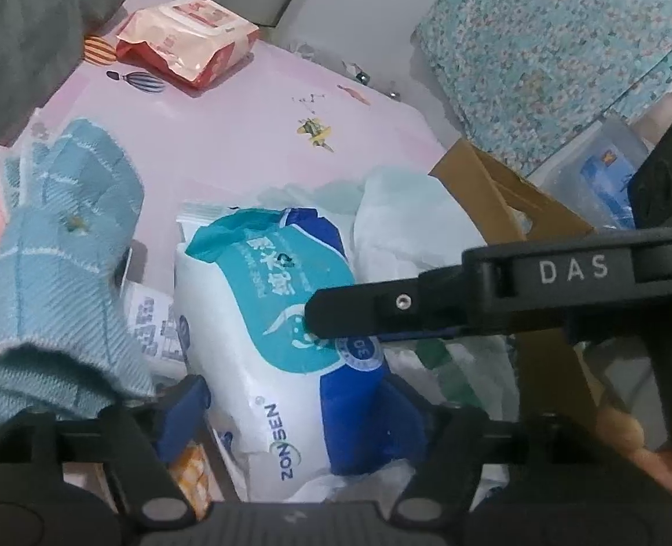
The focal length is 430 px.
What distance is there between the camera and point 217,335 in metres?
0.144

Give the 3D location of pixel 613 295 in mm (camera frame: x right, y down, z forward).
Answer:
(73, 5, 96)

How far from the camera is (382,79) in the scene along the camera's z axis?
6.536 ft

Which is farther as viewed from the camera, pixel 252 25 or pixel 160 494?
pixel 252 25

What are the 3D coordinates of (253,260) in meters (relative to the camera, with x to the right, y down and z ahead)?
(-0.031, -0.005, 0.160)

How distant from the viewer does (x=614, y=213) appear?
0.785m

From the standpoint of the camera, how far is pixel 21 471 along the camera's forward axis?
0.055 meters

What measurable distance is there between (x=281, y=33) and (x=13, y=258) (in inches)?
90.66

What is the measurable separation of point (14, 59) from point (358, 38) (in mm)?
2058

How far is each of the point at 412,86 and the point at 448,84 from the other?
312 mm

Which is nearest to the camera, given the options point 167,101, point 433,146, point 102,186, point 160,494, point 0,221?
point 160,494

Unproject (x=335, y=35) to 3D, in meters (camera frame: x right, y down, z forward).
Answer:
(0.022, -1.211, 1.962)

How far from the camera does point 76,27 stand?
0.303 metres

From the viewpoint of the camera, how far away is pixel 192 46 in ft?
1.239

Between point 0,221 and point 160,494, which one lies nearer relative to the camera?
point 160,494

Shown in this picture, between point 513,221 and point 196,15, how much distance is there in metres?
0.391

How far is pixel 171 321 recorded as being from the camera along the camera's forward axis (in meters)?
0.180

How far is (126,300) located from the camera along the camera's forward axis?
0.563 ft

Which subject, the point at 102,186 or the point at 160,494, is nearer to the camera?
the point at 160,494

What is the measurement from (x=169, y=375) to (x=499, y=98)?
1.556 meters

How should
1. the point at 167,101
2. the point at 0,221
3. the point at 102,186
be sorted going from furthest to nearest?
the point at 167,101 > the point at 102,186 > the point at 0,221

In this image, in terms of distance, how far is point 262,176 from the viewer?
37.1 cm

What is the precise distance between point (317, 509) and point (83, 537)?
0.036 metres
